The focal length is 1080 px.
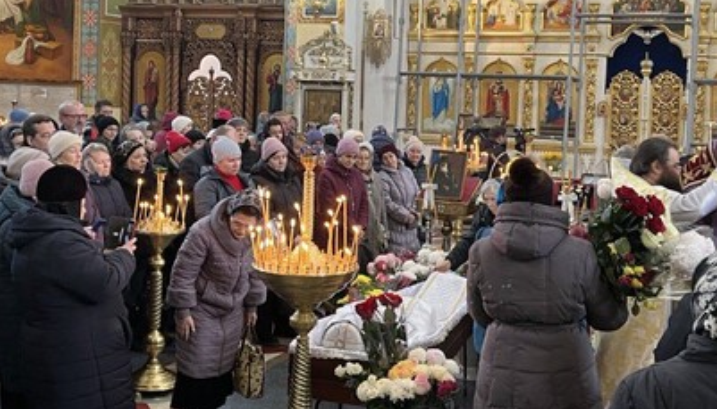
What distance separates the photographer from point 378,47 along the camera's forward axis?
20.0 meters

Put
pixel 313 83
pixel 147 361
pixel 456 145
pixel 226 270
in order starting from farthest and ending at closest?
pixel 313 83 → pixel 456 145 → pixel 147 361 → pixel 226 270

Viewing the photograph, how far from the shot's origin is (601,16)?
64.3 feet

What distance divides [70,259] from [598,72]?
16376mm

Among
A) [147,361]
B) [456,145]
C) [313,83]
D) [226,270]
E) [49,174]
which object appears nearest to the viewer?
[49,174]

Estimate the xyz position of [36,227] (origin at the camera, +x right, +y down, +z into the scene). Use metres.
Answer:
(-1.51, 0.11, 5.13)

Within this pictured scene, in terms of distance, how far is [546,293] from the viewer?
428 centimetres

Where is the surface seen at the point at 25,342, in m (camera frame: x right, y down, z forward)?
(-1.59, 0.66, 5.21)

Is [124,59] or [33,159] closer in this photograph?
[33,159]

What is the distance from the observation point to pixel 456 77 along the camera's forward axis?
2027 cm

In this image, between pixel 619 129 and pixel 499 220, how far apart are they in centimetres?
1613

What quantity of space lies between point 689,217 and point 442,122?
14711mm

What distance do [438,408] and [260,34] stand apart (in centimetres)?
1784

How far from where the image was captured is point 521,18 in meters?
20.8

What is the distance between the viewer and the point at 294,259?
5.08 m

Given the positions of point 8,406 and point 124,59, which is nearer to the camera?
point 8,406

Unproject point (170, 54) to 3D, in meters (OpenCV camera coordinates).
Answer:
(-3.96, -3.17, 23.09)

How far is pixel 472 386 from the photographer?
8.19 metres

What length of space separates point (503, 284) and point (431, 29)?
17.3m

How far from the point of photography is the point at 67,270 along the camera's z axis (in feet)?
16.8

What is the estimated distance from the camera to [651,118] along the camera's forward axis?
19.8 metres

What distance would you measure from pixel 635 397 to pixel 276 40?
20.0 m

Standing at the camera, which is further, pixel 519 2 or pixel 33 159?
pixel 519 2
